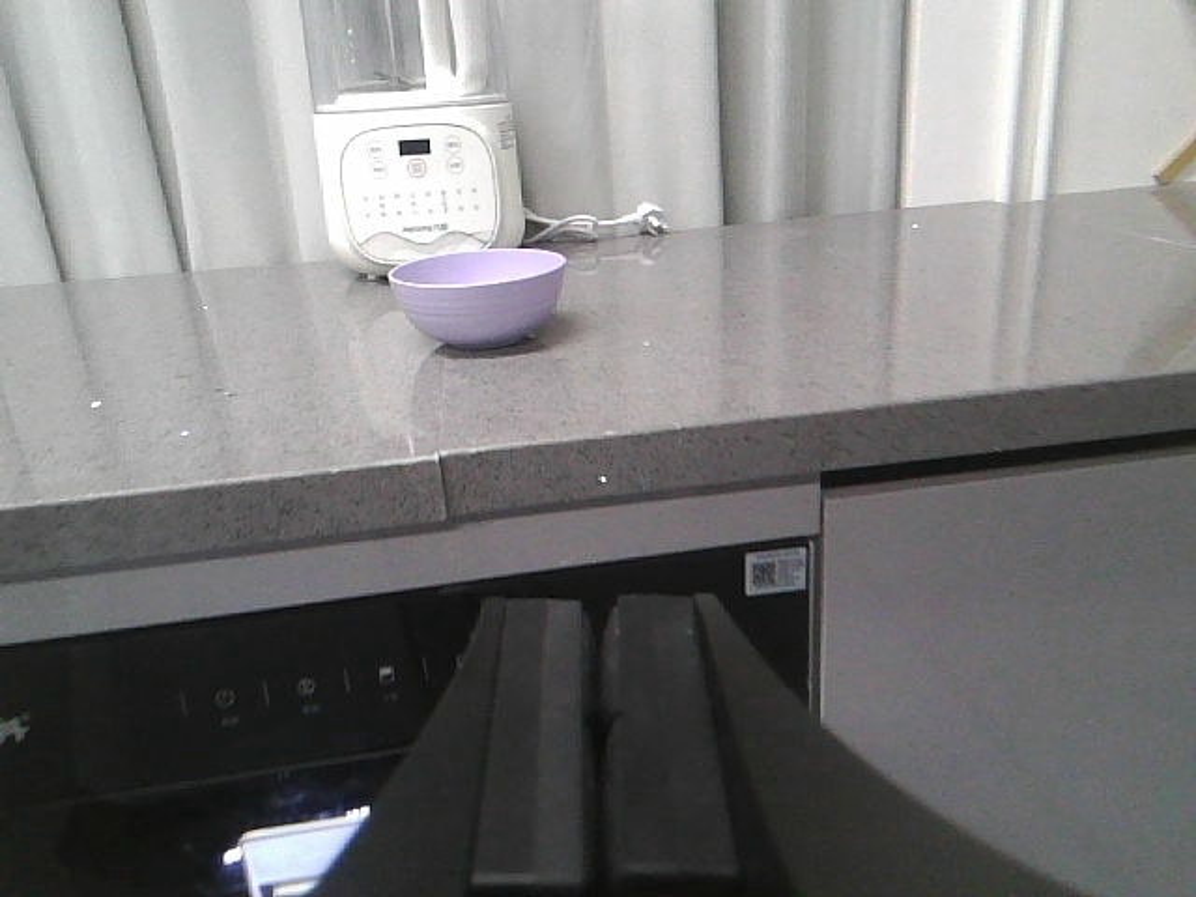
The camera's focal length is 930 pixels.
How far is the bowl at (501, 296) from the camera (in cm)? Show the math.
True size ≈ 11.4 cm
Endpoints: (403, 307), (559, 291)
Size in pixels = √((559 − 403)² + (307 − 291)²) = 157 px
Distance from the camera = focal length × true size ÷ size in pixels = 930 × 11.4 ÷ 157 = 67.5 cm
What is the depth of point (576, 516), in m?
0.55
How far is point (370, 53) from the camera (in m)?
0.95
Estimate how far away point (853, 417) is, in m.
0.54
